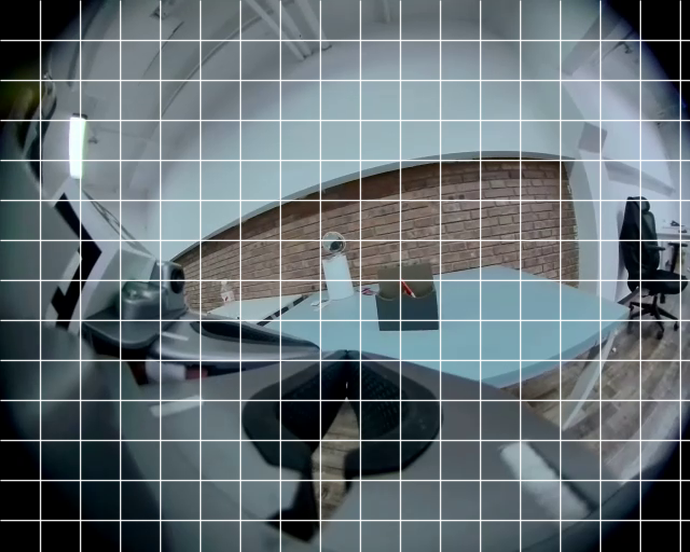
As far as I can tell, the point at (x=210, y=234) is one hundred twenty centimetres from the camera.
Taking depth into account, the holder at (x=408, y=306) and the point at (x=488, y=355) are twenty-one centimetres apart.
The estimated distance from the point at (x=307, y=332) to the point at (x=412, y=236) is seventy-six centimetres.
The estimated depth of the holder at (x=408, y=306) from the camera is thirty-nine centimetres.
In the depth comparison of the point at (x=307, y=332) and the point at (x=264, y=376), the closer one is the point at (x=264, y=376).
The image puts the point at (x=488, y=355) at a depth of twenty-two centimetres.
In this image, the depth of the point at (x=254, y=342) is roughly nine centimetres.
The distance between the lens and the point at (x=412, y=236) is ninety centimetres.
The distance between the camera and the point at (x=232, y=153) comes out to ninety-eight centimetres.
